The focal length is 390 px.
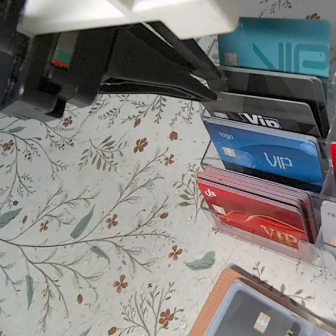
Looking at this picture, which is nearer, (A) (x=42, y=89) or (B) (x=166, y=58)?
(A) (x=42, y=89)

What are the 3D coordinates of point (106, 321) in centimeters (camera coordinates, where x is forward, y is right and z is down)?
(34.6, -4.6, 11.9)

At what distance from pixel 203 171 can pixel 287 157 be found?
0.066m

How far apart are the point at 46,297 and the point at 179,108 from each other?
8.23 inches

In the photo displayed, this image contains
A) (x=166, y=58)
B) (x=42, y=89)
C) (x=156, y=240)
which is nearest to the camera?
(x=42, y=89)

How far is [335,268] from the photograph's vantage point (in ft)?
0.804

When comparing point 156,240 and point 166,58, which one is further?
point 156,240

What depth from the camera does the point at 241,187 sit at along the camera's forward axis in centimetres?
26.4

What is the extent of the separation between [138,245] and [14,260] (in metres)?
0.149

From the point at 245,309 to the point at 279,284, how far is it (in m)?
0.031

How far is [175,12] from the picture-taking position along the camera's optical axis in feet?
0.446

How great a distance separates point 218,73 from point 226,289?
0.146 meters

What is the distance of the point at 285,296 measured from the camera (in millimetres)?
266

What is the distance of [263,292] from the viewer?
27.1 cm

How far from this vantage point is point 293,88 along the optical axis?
0.757 feet

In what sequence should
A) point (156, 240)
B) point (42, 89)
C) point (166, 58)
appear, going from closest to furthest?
1. point (42, 89)
2. point (166, 58)
3. point (156, 240)

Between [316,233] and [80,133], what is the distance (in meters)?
0.317

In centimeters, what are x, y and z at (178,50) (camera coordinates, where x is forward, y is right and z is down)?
(22.0, 0.8, -5.9)

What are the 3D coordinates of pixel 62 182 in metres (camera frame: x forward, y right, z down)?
(0.467, -0.105, 0.016)

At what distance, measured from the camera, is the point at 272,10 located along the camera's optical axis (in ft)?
1.370

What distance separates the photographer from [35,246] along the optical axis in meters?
0.439

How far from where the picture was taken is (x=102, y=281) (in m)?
0.368
